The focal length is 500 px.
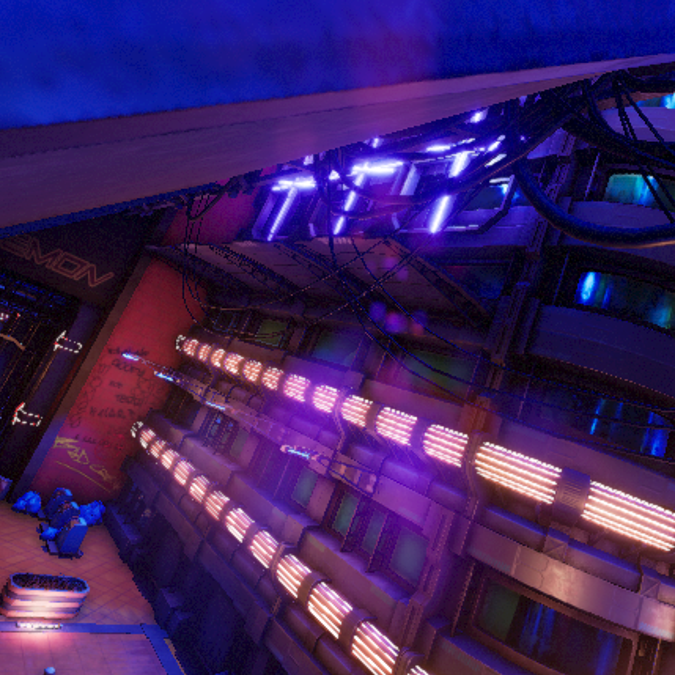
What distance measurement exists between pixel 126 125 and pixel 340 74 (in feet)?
0.72

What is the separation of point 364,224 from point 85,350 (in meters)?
16.1

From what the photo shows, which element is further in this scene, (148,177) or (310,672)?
(310,672)

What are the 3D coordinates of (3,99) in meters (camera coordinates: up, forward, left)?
(0.17, 0.37, 0.23)

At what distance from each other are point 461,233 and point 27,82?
50.1 feet

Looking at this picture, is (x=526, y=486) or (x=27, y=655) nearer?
(x=526, y=486)

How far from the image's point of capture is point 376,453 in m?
14.8

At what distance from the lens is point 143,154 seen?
139 cm

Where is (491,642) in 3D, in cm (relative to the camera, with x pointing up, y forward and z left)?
(-635, 1094, -330)

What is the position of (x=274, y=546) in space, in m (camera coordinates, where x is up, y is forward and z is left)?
(-5.96, 15.54, 1.71)

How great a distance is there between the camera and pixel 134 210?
2412 centimetres

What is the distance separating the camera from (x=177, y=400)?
27.7 m

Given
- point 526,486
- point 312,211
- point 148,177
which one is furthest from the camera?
point 312,211

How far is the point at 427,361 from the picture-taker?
1532cm

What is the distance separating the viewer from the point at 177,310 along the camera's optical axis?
27.7 m

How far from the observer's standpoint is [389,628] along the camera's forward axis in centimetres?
1200

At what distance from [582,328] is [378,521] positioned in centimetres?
767

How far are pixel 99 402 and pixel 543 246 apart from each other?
73.3ft

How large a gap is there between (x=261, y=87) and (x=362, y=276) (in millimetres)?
14341

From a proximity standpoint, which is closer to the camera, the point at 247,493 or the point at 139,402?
the point at 247,493

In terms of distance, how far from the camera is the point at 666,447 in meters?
11.3

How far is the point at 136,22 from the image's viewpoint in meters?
0.41

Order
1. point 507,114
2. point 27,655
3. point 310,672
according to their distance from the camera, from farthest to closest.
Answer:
point 27,655
point 310,672
point 507,114
